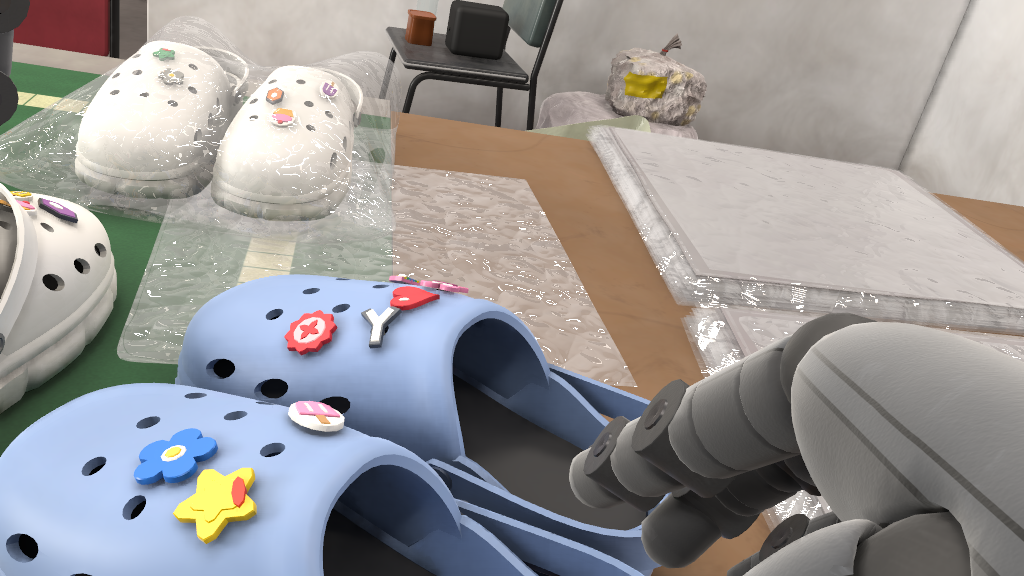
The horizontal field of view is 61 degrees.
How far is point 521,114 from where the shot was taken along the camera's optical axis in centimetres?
319.9

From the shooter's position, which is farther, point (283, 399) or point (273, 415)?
point (283, 399)

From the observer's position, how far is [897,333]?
113 millimetres

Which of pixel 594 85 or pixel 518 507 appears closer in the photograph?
pixel 518 507

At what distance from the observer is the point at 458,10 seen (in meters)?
2.573

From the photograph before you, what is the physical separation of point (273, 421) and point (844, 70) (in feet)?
10.962

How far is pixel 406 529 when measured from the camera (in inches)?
15.32

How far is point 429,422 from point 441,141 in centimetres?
64.6

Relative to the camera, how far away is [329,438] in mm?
340

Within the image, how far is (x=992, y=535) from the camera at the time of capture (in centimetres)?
7.3

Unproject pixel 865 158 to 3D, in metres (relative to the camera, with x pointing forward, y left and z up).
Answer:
(3.469, -1.423, 0.521)

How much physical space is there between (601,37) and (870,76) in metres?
1.074

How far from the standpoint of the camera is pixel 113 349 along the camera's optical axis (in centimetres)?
54.1

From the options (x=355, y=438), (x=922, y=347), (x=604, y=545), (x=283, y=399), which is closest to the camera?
(x=922, y=347)

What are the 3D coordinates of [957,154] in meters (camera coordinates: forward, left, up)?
(3.189, -1.649, 0.494)

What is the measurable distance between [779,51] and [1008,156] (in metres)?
0.863

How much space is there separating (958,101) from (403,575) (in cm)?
341.4

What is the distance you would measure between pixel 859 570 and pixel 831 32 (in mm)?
3460

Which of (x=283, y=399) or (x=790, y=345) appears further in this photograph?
(x=283, y=399)

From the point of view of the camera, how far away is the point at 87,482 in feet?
1.084

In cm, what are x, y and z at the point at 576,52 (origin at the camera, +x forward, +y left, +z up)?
(311.2, -23.3, 85.1)

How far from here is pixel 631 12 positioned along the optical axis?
3.067m

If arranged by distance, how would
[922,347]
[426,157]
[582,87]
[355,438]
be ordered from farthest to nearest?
[582,87]
[426,157]
[355,438]
[922,347]
